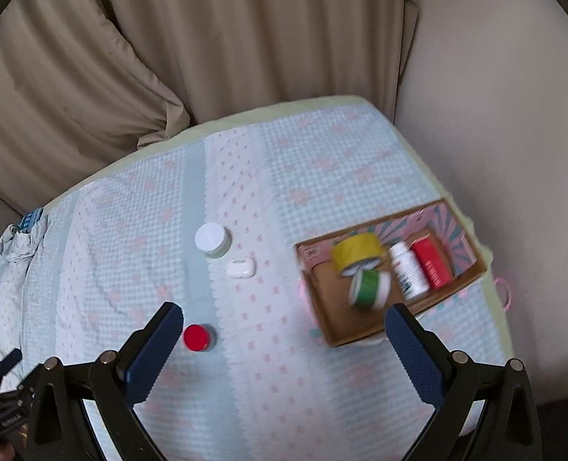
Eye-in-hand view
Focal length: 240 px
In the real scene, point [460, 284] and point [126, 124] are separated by 1066 millimeters, point to point.
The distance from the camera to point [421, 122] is 697 millimeters.
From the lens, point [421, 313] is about 290 millimeters away.
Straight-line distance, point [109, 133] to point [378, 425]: 1186 millimeters.
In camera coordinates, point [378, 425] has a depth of 274 millimeters.
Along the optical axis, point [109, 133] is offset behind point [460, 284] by 387 millimeters.
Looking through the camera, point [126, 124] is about 674 millimeters away.
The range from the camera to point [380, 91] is 771 millimeters.
